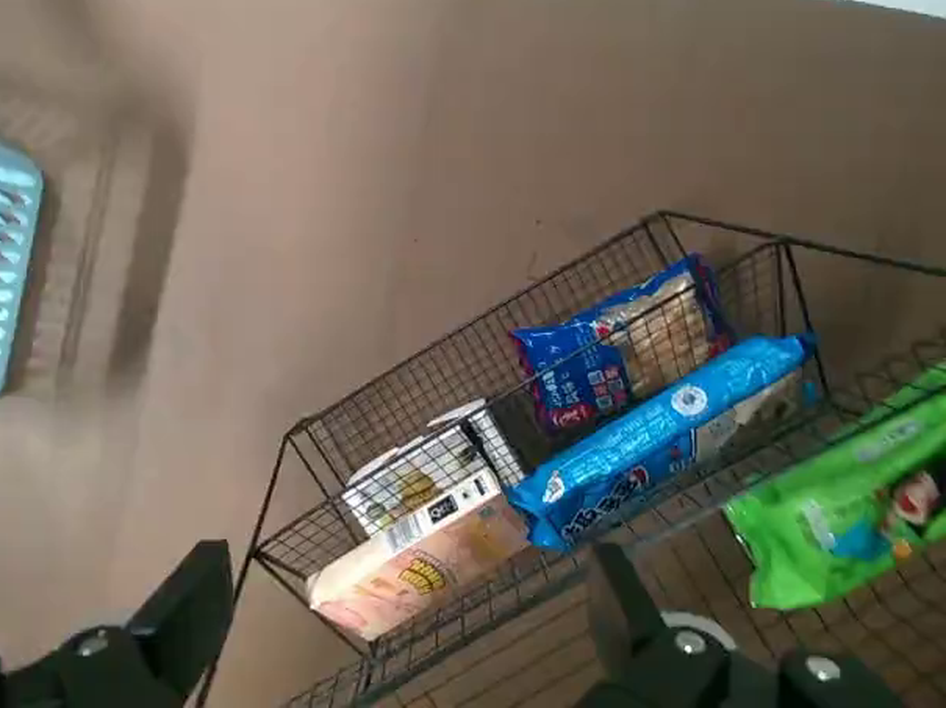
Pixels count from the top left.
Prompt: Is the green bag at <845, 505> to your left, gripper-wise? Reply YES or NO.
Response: NO

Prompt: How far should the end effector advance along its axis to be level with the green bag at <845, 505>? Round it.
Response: 0.06 m

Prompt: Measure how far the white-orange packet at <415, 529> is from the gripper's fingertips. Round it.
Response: 0.28 m

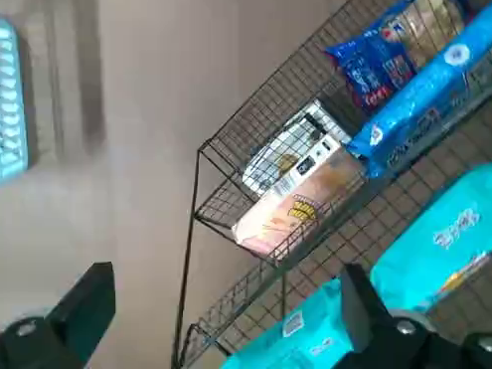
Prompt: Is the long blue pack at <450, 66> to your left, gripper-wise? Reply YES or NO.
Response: NO

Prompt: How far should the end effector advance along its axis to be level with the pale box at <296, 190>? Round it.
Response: 0.25 m

